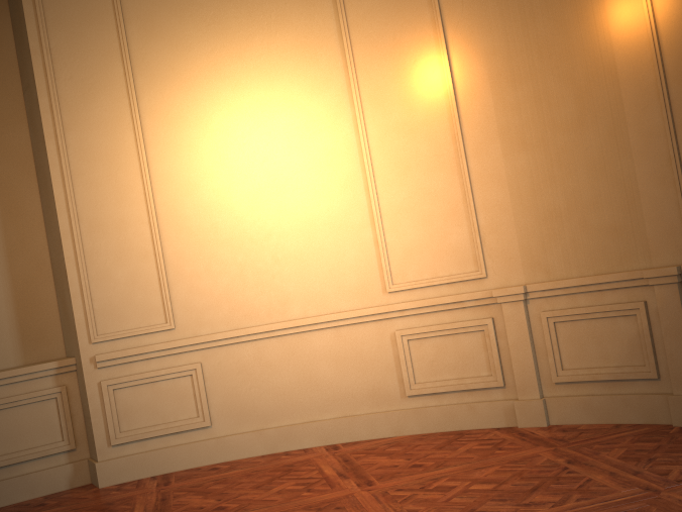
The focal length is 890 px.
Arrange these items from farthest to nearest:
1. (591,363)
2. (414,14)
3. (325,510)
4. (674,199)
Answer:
(414,14), (591,363), (674,199), (325,510)

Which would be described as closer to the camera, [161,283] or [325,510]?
[325,510]

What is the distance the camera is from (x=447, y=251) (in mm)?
5892

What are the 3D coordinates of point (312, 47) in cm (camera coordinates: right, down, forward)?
(-20, -144, 617)

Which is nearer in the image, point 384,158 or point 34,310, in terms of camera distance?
point 384,158

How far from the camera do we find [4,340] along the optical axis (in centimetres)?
640

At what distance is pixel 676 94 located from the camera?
4797 mm

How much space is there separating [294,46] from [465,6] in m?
1.24

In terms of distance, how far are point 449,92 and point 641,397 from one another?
2.23m

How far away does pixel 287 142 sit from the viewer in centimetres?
623

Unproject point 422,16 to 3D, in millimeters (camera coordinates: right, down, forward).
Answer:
(534, -1572, 5859)

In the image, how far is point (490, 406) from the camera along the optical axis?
579cm

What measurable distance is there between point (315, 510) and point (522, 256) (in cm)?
210

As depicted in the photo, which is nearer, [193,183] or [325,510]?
[325,510]

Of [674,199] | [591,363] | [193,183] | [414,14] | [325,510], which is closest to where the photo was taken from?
[325,510]

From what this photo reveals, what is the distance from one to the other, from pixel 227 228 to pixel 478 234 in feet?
5.78

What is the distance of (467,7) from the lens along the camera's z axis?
5682 millimetres

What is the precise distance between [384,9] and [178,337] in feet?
8.71

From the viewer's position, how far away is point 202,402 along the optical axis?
6.22 metres

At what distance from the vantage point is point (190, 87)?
6289mm

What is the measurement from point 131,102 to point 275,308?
1.76 metres

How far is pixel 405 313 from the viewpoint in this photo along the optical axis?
6.02 meters

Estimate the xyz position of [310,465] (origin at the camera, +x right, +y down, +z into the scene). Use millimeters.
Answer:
(-193, 1313, 5647)
